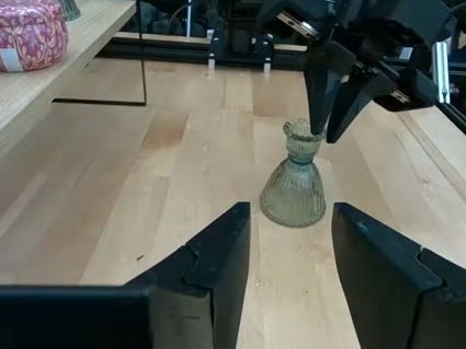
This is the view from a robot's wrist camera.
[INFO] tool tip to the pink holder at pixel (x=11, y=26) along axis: 0.136 meters
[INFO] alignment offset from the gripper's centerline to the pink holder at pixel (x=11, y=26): 0.164 meters to the left, then 0.056 meters up
